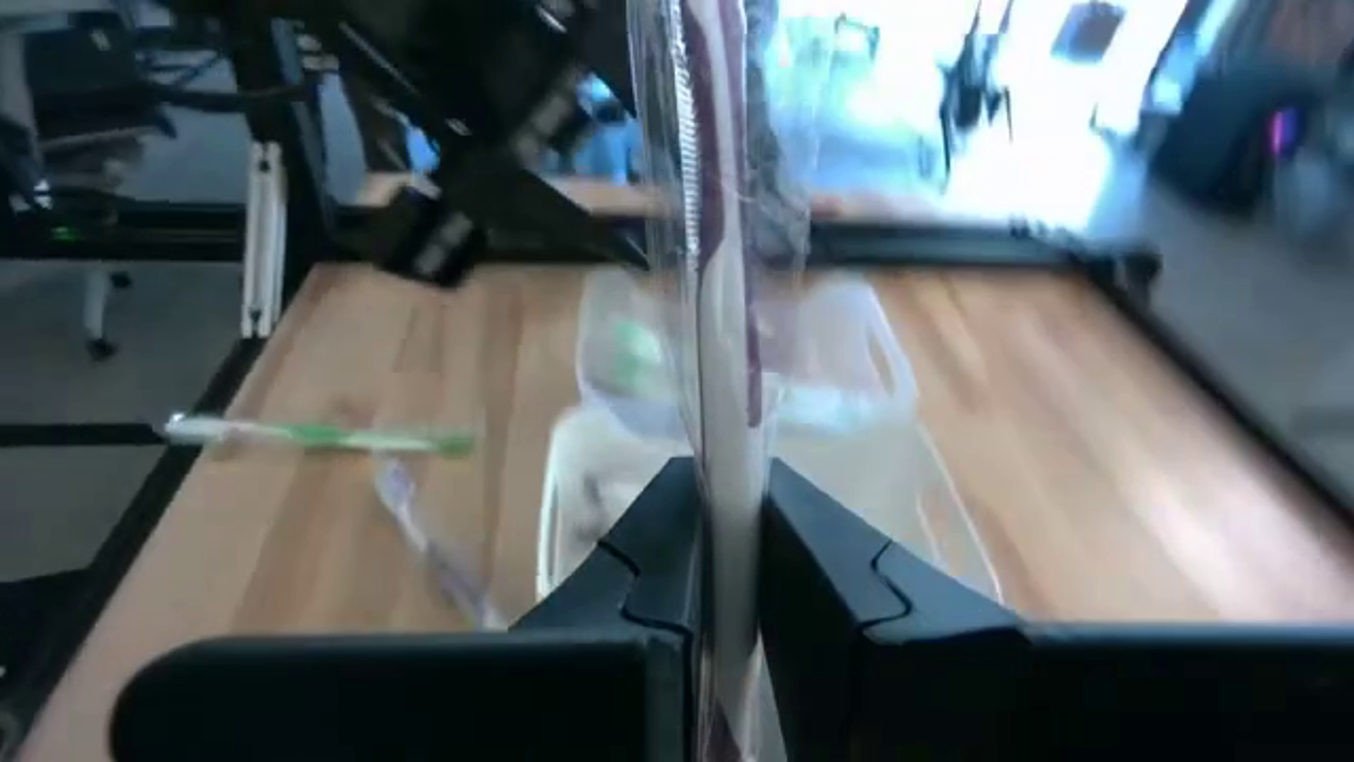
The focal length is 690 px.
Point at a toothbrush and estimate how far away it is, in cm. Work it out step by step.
Position in the image: (191, 430)
Opposite edges: (163, 427), (474, 442)
Apparent size = √((474 - 163)² + (442 - 427)²) = 311 px
Physical size ≈ 18.9 cm
Depth = focal length · physical size / apparent size = 690 · 18.9 / 311 = 41.9 cm
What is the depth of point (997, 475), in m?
0.459
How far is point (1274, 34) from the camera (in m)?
2.888
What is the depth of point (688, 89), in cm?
8.5
